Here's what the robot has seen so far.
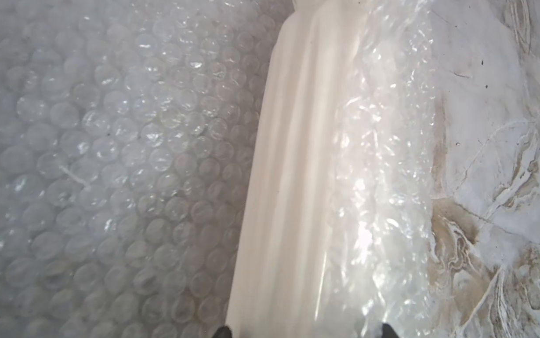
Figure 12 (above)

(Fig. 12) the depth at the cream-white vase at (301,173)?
About 95 millimeters
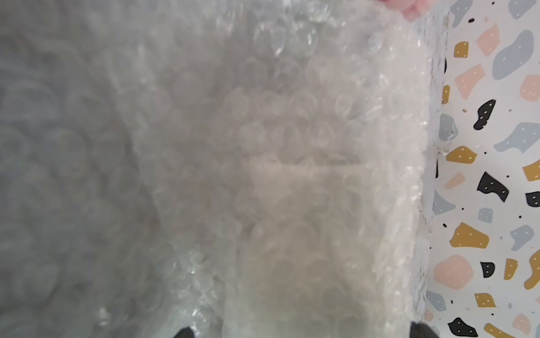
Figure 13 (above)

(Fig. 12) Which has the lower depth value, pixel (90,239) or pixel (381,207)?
Pixel (381,207)
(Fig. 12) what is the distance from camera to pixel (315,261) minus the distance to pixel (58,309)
About -34 millimeters
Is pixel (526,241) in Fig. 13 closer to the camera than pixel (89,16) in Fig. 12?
No
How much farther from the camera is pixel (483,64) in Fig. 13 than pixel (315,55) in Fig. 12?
271 millimeters
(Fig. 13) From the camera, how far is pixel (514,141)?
About 369 millimeters
